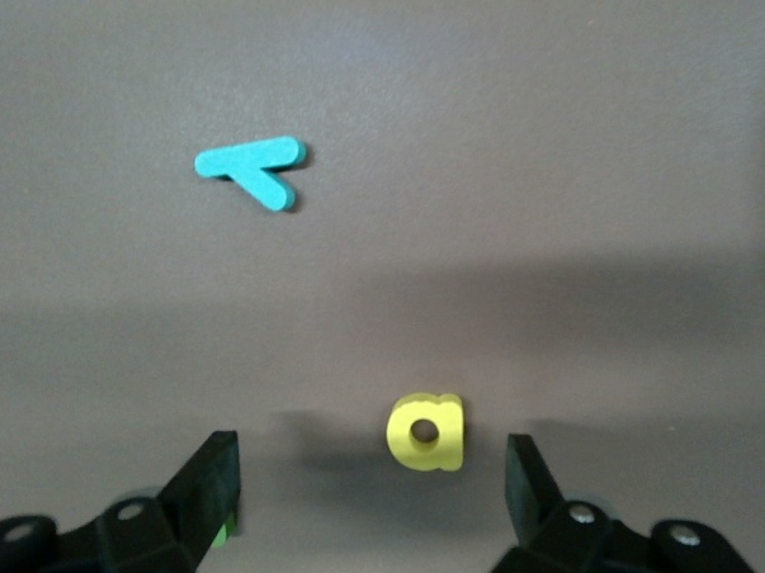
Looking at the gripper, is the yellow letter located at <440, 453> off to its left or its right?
right

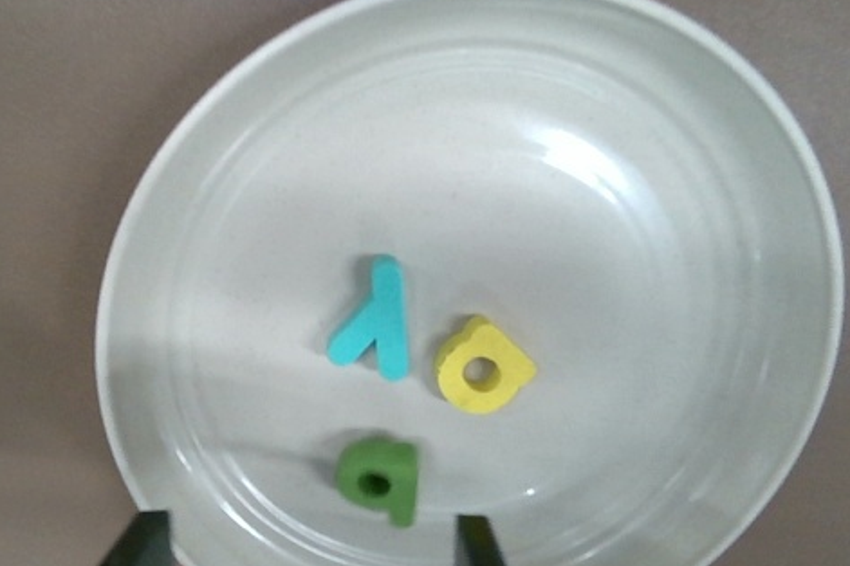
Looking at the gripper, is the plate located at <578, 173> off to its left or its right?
right

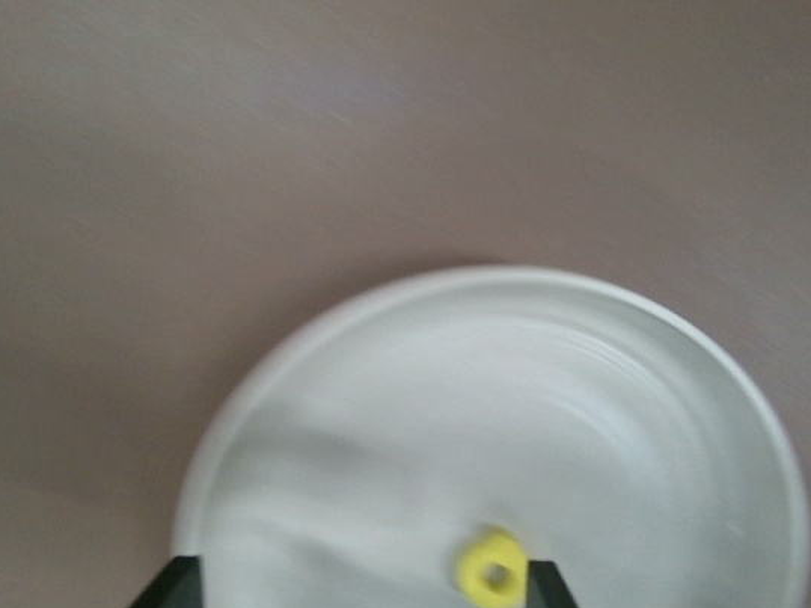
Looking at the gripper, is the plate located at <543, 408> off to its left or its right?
right

